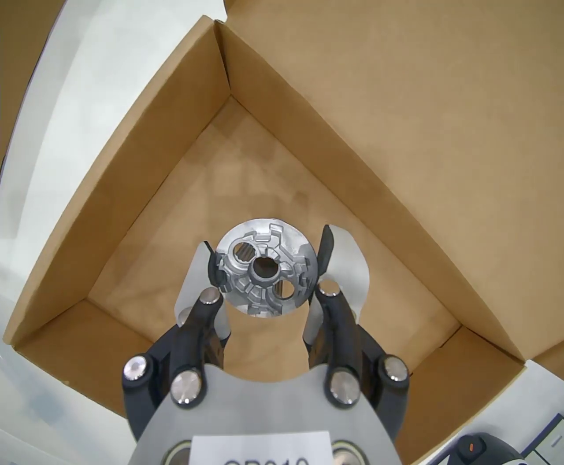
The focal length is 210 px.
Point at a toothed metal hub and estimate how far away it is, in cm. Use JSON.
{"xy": [269, 262], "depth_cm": 11.4}
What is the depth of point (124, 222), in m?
0.143
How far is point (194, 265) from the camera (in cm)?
10.3
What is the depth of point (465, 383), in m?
0.178
